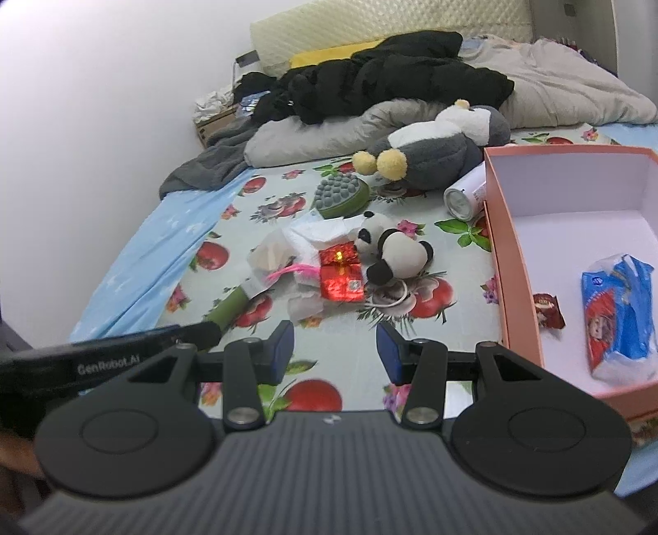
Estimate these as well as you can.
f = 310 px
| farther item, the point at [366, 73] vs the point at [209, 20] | The point at [209, 20] |
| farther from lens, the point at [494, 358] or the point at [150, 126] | The point at [150, 126] |
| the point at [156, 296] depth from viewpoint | 20.9 inches |
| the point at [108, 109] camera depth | 43.8 inches |
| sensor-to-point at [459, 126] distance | 19.3 inches |
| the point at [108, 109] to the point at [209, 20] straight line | 41.1 inches |
